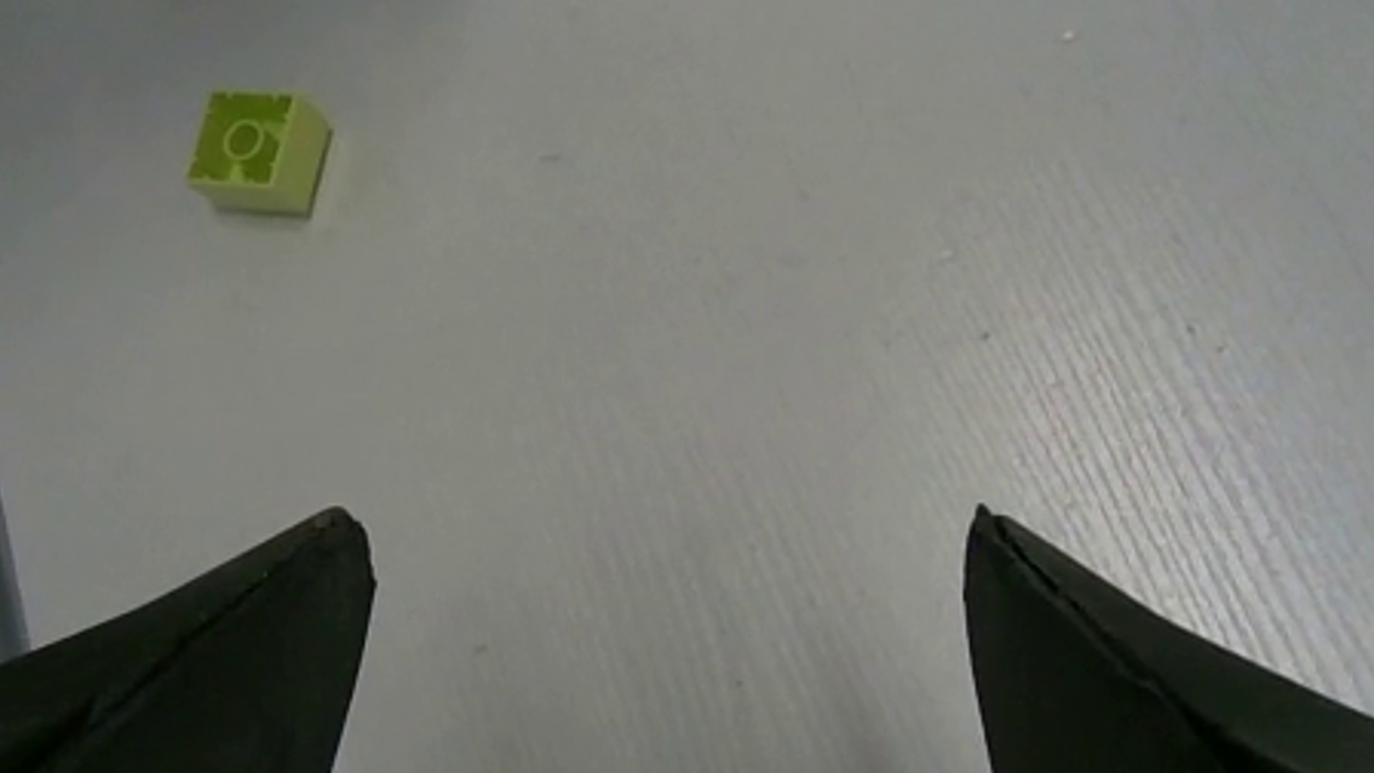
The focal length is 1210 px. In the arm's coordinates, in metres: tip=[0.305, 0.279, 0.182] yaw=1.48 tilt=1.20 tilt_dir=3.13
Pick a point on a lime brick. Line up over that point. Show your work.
Lime brick: pixel (262, 145)
Where the gripper would land: (823, 669)
Error right in the image ≈ -0.164 m
Error up in the image ≈ 0.153 m
Image right, in the arm's axes = (cos(yaw), sin(yaw)) = (cos(1.48), sin(1.48)) = (0.091, 0.996)
Image up, in the arm's axes = (-sin(yaw), cos(yaw)) = (-0.996, 0.091)
Move = error right * image right + error up * image up = -0.164 * (0.091, 0.996) + 0.153 * (-0.996, 0.091) = (-0.167, -0.149) m
Target = tip + move = (0.305, 0.279) + (-0.167, -0.149) = (0.138, 0.130) m
Length of the move = sqrt((-0.167)^2 + (-0.149)^2) = 0.224 m
Lined up to begin with (within 0.02 m)? 0.224 >= 0.02, so no
